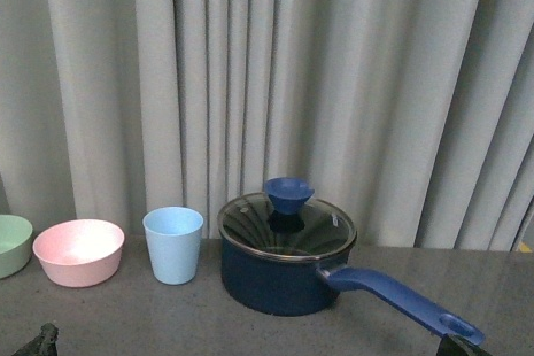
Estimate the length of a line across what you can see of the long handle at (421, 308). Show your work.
Actual size: about 15.8 cm
Edges: (332, 270), (484, 336)
Size in pixels = sqrt((484 - 332)^2 + (336 - 270)^2) = 166 px
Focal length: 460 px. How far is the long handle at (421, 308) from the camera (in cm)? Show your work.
Distance from the camera = focal length * actual size / size in pixels = 460 * 15.8 / 166 = 43.8 cm
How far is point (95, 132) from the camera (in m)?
0.612
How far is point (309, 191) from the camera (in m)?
0.539
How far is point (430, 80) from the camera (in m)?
0.556
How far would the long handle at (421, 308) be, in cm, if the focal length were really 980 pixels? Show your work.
Distance from the camera = focal length * actual size / size in pixels = 980 * 15.8 / 166 = 93.3 cm
